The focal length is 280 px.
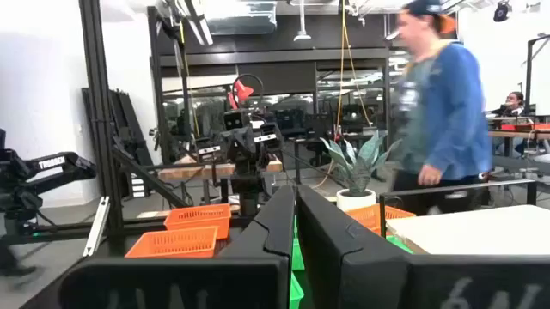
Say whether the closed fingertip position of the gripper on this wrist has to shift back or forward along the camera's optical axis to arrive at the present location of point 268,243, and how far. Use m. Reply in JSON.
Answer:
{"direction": "back", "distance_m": 0.047}

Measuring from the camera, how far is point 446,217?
1.101 ft

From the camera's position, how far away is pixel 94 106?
2.256ft

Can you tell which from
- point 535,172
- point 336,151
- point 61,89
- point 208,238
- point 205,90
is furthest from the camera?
point 205,90

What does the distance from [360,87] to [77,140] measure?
411.1 cm

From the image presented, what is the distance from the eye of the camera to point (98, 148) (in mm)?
699

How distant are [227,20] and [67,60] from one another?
2.165m

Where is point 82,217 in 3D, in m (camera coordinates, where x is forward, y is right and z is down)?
(3.170, -2.209, 0.752)

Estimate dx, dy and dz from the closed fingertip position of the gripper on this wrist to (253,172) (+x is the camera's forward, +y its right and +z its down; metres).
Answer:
(0.625, -0.065, 0.033)

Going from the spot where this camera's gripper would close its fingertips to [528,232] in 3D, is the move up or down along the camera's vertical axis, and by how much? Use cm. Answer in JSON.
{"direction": "down", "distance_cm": 6.7}

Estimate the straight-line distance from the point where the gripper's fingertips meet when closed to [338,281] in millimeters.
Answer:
50

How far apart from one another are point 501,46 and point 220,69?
13.271 ft

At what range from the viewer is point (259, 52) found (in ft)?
14.354

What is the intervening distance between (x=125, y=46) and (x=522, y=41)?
521.1 centimetres

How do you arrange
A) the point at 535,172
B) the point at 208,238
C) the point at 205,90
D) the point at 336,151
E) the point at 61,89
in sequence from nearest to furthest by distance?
1. the point at 208,238
2. the point at 336,151
3. the point at 535,172
4. the point at 61,89
5. the point at 205,90

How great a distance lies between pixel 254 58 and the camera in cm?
437.8

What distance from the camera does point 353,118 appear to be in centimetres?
452.9

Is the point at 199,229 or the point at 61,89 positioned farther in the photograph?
the point at 61,89

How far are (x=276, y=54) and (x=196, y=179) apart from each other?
10.546 feet

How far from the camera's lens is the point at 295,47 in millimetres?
4421

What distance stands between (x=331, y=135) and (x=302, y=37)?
1629 mm

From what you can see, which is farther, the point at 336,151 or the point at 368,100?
the point at 368,100

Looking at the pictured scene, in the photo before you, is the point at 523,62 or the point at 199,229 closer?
the point at 199,229

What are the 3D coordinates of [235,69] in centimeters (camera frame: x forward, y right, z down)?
(436.0, -59.5, -130.9)

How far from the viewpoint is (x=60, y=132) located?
3.338 metres

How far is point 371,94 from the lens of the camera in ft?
14.938

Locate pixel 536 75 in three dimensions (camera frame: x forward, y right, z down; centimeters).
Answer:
(314.7, 300.9, -88.4)
